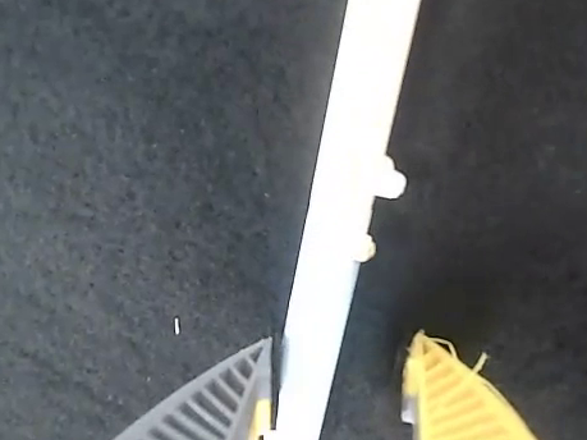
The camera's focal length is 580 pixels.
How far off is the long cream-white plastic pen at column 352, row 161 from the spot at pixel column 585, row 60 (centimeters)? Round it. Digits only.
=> 5
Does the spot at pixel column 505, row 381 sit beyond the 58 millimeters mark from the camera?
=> Yes.
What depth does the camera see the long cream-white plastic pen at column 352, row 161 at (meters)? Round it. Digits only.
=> 0.12
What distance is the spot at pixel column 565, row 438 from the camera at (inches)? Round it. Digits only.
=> 5
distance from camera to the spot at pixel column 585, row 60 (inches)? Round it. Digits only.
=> 4
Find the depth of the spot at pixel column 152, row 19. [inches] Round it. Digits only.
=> 5
